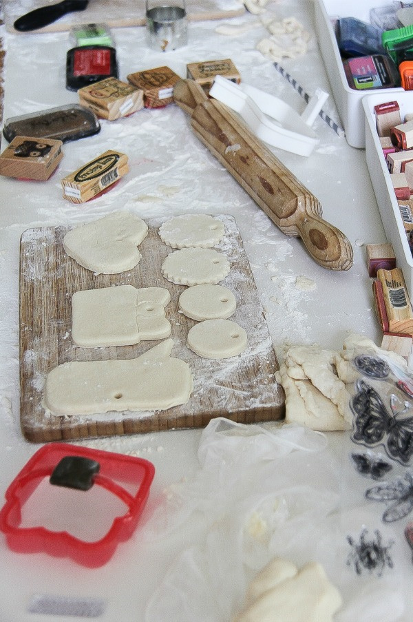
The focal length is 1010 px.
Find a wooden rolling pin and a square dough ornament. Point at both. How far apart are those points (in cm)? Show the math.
Wooden rolling pin: pixel (263, 176), depth: about 115.9 cm
Square dough ornament: pixel (119, 315), depth: about 100.1 cm
Gap across the image: about 21.9 cm
Depth gap = 115.9 - 100.1 = 15.8 cm
Total distance = sqrt(gap across the image^2 + depth gap^2) = sqrt(21.9^2 + 15.8^2) = 27.0 cm
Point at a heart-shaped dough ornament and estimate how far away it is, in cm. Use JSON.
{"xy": [107, 243], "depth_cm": 108.3}
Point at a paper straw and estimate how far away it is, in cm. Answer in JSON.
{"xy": [307, 99], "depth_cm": 135.9}
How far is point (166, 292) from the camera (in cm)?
102.6
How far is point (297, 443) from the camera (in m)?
0.907
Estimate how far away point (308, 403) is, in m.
0.931
